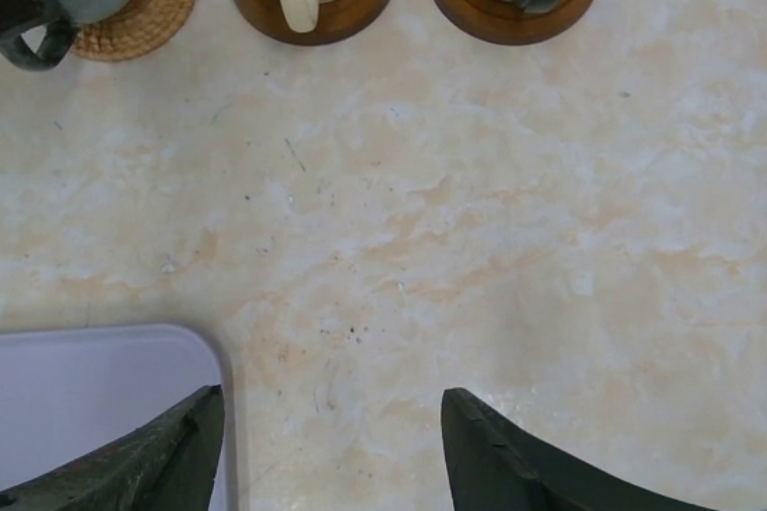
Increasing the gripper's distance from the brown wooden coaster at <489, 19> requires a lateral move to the left.
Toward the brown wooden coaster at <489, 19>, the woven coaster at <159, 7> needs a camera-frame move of 8.1in right, 0.7in down and 0.7in back.
